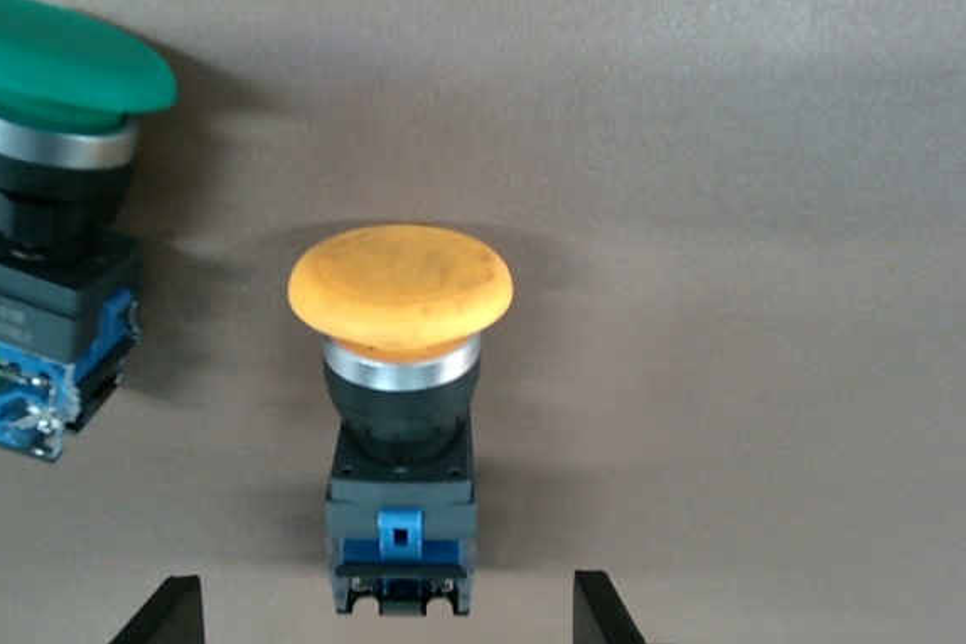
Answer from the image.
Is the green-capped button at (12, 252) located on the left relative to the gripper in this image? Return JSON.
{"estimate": true}
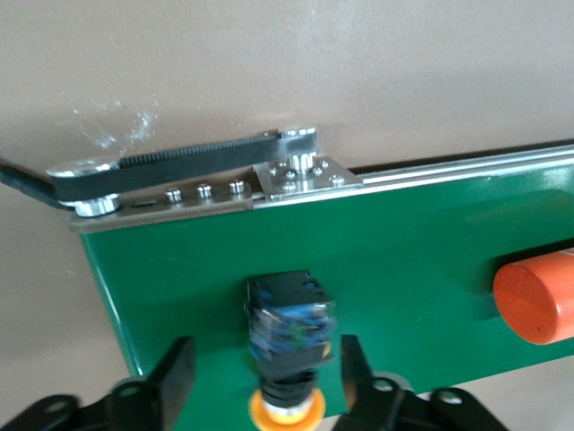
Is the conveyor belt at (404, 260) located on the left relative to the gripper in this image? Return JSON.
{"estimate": false}
